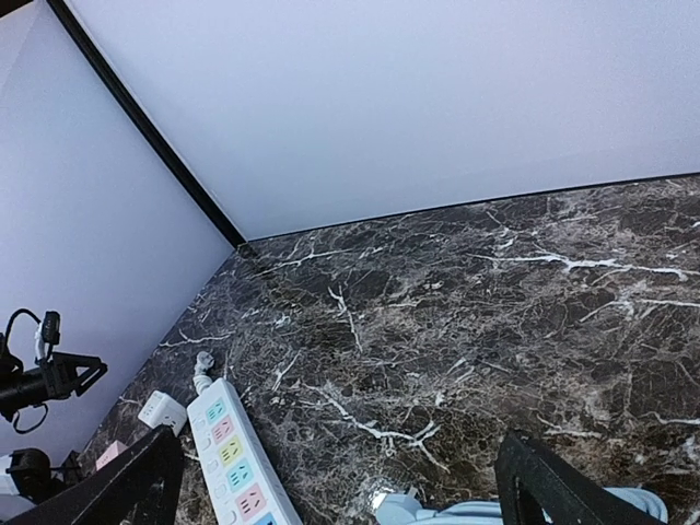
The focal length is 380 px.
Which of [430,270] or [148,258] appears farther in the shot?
[148,258]

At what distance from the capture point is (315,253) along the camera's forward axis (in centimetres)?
71.6

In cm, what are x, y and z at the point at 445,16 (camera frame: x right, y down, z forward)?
(13.6, -31.8, 40.0)

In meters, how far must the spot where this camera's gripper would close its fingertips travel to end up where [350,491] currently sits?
0.27

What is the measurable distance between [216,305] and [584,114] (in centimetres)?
76.7

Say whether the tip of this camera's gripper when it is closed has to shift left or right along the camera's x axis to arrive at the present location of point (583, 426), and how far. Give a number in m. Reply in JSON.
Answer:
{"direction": "right", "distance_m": 0.197}

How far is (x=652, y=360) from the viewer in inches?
9.31

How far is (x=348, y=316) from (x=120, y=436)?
1.713ft

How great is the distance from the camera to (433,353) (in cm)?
39.0

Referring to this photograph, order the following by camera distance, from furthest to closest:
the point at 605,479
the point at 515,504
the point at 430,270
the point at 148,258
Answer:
the point at 148,258, the point at 430,270, the point at 605,479, the point at 515,504

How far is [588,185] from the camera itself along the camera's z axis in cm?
44.4

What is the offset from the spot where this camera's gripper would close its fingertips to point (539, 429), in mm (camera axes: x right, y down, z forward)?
(166, 86, 169)

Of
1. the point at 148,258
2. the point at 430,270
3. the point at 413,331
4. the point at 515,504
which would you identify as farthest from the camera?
the point at 148,258

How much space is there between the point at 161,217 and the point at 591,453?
3.217 feet

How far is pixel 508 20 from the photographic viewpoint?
36.4 centimetres

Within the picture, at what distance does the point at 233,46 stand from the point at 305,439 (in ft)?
2.08

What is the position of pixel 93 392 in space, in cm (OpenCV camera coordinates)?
(-57.8, 30.1, 71.5)

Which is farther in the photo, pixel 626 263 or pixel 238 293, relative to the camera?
pixel 238 293

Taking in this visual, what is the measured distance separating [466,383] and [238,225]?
0.80 m

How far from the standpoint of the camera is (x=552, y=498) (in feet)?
0.21

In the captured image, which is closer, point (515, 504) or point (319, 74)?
point (515, 504)

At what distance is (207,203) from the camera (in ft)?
3.20

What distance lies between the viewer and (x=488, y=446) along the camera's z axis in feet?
0.91

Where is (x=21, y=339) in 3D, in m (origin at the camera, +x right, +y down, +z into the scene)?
(-0.702, 0.167, 0.608)

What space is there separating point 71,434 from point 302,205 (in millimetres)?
771

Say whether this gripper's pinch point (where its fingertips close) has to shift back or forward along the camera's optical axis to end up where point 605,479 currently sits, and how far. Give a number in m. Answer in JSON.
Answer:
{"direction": "forward", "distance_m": 0.104}

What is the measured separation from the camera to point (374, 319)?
0.48m
